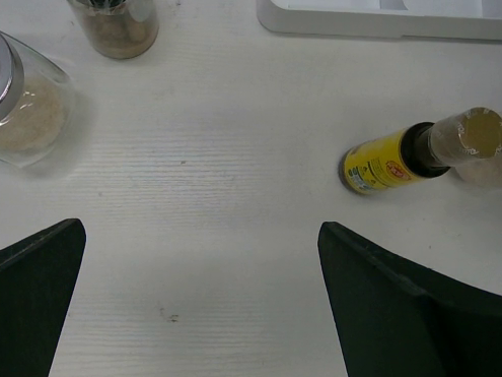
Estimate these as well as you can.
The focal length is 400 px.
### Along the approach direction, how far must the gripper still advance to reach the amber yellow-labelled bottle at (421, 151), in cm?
Approximately 8 cm.

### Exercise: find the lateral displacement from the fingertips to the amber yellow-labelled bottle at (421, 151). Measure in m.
0.13 m right.

